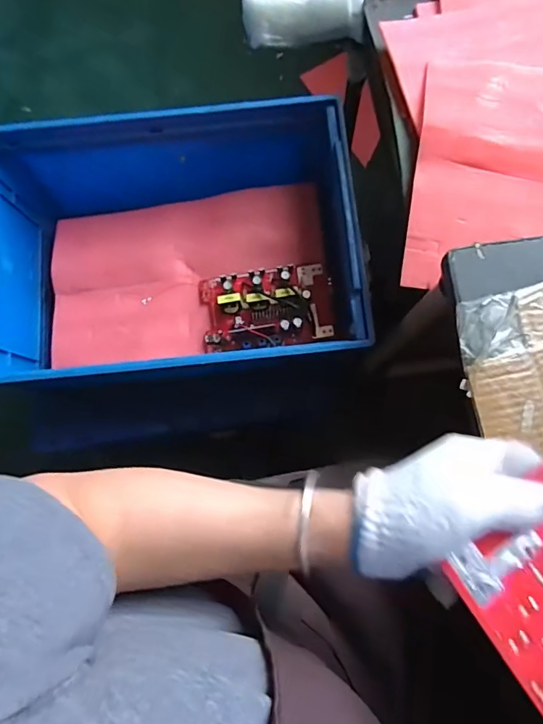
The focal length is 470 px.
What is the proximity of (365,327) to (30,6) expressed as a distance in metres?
1.38

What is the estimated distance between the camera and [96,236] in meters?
0.78

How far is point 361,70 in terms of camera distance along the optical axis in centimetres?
65.5

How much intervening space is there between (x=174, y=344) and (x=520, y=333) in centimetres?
51.1

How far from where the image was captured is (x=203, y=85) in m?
1.30

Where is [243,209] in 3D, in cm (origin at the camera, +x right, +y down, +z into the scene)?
(-4.5, -25.1, 75.7)

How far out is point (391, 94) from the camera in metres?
0.53

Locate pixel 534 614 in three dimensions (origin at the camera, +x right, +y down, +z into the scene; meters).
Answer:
(0.148, 0.141, 0.270)

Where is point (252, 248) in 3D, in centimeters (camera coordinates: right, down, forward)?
(-3.0, -18.5, 75.3)

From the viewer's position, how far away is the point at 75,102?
1.25 m

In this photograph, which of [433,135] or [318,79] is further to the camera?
[318,79]

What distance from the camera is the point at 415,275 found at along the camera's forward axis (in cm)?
50.4

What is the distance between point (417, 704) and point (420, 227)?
1.509ft

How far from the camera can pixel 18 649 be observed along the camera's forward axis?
175 millimetres

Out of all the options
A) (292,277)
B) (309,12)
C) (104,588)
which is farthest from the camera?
(292,277)

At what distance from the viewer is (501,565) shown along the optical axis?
0.28 m

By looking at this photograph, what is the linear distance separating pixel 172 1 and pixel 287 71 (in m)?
0.40

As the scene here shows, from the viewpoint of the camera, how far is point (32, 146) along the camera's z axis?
68.8cm

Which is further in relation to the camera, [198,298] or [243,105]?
[198,298]

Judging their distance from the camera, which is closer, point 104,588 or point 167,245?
point 104,588

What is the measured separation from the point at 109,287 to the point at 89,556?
59.3cm

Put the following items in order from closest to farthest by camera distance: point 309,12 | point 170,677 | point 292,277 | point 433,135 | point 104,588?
point 170,677, point 104,588, point 433,135, point 309,12, point 292,277

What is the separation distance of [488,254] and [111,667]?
381 millimetres
